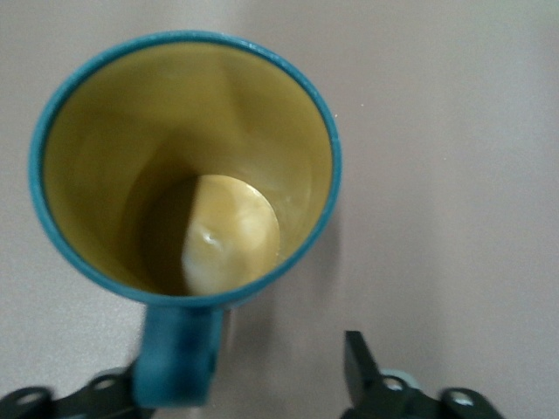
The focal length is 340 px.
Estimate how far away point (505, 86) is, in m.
0.246
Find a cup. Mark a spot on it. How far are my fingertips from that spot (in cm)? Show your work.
Where the fingertips would meet: pixel (260, 341), depth ≈ 16.4 cm
Cup: pixel (185, 159), depth ≈ 16.1 cm
Forward = object depth - fingertip depth = 16.1 - 16.4 = -0.3 cm
Right of the fingertips ≈ -3.6 cm
Down from the fingertips ≈ -8.8 cm
Straight-line distance = √(forward² + right² + down²) = √((-0.3)² + (-3.6)² + (-8.8)²) = 9.5 cm
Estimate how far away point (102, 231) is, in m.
0.122
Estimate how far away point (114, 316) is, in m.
0.156
